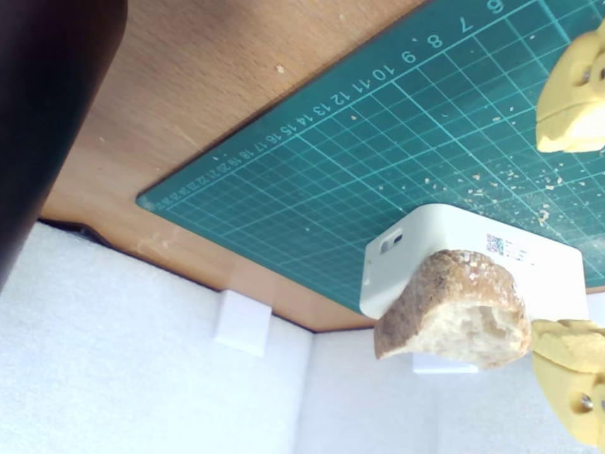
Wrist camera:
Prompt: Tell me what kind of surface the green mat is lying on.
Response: The mat is lying on a brown wood-grain surface.

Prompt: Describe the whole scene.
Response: A torn piece of crusty bread is in front of a white rounded box, with yellow gripper fingers at the right edge. A green cutting mat with grid lines and scattered crumbs lies on a wooden surface, and pale panels stand beyond it. A dark, blurry object fills the upper left corner.

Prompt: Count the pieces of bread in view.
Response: There is one piece of bread.

Prompt: How far is point (273, 220) located from the block @ (462, 234)?
Response: 6.0 inches

